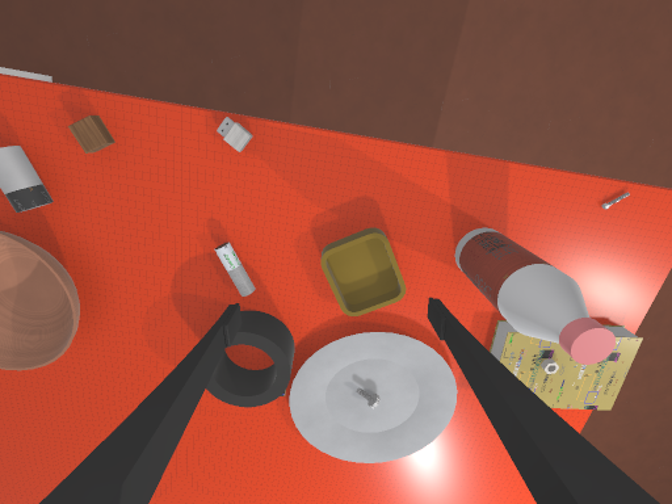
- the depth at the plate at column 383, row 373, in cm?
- Around 45.6 cm.
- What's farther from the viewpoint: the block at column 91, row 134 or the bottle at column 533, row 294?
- The block is more distant.
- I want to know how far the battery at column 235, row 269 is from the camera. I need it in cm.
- The depth is 38.5 cm.
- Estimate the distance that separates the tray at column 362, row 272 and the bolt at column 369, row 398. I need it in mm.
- They're about 182 mm apart.
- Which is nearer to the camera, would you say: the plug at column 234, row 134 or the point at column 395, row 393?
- The plug at column 234, row 134 sits closer.
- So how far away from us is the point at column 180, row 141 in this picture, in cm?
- That's 35.1 cm.
